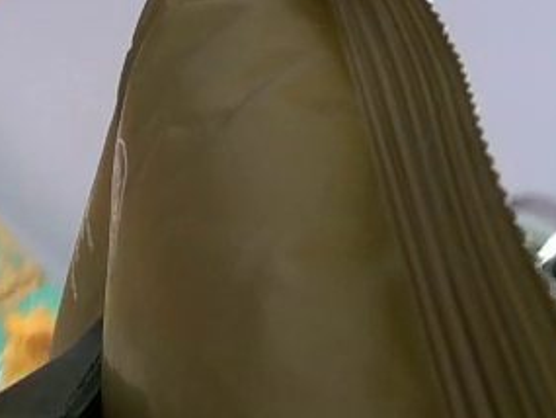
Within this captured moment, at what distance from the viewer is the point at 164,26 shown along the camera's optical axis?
113 mm

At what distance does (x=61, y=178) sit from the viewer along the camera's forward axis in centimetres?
90.7

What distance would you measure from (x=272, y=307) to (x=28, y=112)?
878 millimetres

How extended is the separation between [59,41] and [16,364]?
15.58 inches

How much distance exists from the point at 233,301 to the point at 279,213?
1.1 centimetres

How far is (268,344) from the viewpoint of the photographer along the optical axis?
0.263 feet

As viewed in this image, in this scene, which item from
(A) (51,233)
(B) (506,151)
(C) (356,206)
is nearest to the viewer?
(C) (356,206)

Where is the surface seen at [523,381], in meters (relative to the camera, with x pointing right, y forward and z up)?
(0.021, 0.066, -0.015)

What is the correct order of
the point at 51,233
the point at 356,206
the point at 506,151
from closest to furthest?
the point at 356,206
the point at 506,151
the point at 51,233

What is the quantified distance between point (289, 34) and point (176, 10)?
0.075ft

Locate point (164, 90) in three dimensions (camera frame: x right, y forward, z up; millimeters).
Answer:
(-16, 105, 16)

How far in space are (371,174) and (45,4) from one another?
858 mm

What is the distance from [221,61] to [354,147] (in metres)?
0.026

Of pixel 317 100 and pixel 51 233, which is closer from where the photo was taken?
pixel 317 100

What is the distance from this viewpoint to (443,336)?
7.1 cm

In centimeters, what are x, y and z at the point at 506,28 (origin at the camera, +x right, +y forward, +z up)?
(22.3, 74.7, 17.7)

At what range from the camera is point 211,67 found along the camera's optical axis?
0.102m

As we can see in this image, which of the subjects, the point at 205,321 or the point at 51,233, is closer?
the point at 205,321

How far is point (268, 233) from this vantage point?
0.085m

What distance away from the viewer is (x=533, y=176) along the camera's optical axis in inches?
30.38

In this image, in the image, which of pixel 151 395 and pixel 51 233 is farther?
pixel 51 233

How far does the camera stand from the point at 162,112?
0.104 metres

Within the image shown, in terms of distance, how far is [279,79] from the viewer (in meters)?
0.096
